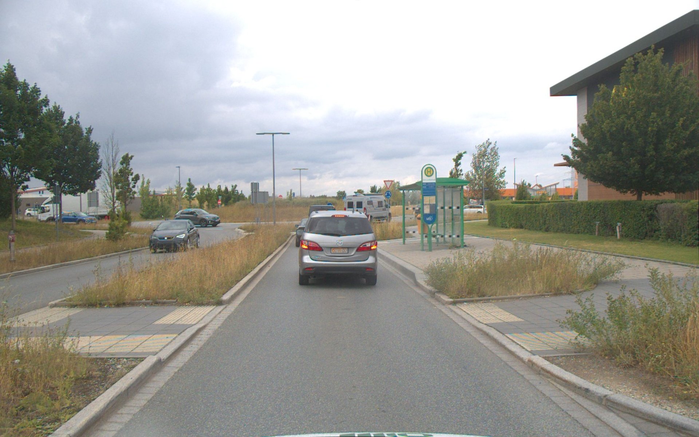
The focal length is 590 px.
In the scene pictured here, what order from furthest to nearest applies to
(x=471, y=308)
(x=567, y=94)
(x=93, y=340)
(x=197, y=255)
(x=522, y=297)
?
(x=567, y=94) → (x=197, y=255) → (x=522, y=297) → (x=471, y=308) → (x=93, y=340)

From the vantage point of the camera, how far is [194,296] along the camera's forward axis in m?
9.89

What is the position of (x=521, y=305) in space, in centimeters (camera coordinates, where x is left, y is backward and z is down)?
(-268, -948, 139)

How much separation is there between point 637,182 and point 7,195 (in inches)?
1494

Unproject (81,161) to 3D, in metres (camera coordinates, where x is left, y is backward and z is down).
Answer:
(18.88, -40.47, -3.54)

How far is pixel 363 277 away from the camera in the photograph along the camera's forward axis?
1275cm

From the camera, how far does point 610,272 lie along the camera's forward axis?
10735mm

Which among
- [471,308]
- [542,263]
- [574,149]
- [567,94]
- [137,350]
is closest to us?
[137,350]

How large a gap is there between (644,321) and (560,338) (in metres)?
1.23

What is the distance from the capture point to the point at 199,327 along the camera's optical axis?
309 inches

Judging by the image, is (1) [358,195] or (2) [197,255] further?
(1) [358,195]

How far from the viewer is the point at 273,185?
44.7 metres

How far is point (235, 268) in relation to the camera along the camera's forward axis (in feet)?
47.7

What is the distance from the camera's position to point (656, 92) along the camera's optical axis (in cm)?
2123

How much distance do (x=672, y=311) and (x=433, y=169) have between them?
1524cm

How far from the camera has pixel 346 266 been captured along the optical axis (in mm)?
12115

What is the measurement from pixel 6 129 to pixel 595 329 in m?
34.4

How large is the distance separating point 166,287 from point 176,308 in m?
0.97

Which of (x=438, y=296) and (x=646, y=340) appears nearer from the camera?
(x=646, y=340)

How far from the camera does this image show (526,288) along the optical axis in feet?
34.4

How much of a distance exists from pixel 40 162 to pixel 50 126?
225 cm

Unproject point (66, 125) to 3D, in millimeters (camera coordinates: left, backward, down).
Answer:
(20176, -41078, -5926)

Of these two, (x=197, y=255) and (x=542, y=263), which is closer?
(x=542, y=263)
